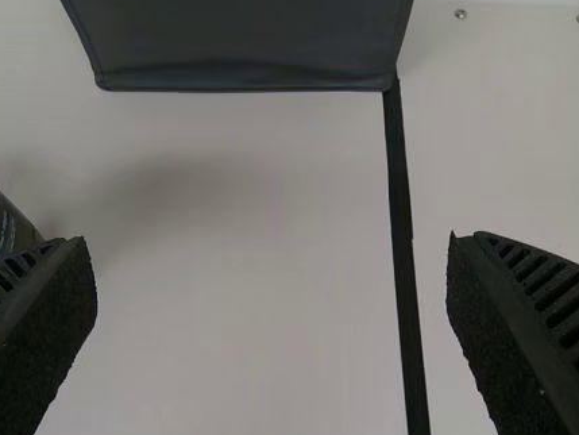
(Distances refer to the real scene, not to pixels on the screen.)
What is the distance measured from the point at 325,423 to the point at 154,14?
0.36 metres

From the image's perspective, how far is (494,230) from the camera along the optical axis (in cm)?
47.2

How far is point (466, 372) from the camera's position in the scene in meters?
0.42

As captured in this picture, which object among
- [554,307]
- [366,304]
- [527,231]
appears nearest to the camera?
[554,307]

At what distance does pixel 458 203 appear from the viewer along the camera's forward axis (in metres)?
0.48

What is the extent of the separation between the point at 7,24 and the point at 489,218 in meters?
0.53

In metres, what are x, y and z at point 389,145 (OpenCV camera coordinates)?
(0.097, -0.070, 0.509)

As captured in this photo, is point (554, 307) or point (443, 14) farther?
point (443, 14)

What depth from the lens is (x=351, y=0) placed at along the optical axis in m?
0.43

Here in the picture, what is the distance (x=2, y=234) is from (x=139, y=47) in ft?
0.71

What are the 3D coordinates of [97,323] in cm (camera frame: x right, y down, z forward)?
(-15.5, 8.6, 43.4)

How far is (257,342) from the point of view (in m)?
0.43

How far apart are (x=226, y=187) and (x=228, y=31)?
0.14 metres

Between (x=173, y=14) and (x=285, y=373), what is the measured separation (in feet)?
1.01

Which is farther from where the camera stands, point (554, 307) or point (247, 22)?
point (247, 22)

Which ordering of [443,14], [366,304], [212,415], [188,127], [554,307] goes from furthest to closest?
[443,14], [188,127], [366,304], [212,415], [554,307]

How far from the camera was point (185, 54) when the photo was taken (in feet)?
1.60

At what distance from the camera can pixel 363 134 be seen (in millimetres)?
514

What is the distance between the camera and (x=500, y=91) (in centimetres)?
53.7

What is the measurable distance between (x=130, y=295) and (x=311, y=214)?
0.17m

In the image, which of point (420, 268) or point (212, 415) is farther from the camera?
point (420, 268)

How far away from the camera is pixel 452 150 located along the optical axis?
50.7 cm

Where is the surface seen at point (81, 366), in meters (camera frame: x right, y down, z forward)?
(-0.163, 0.117, 0.420)
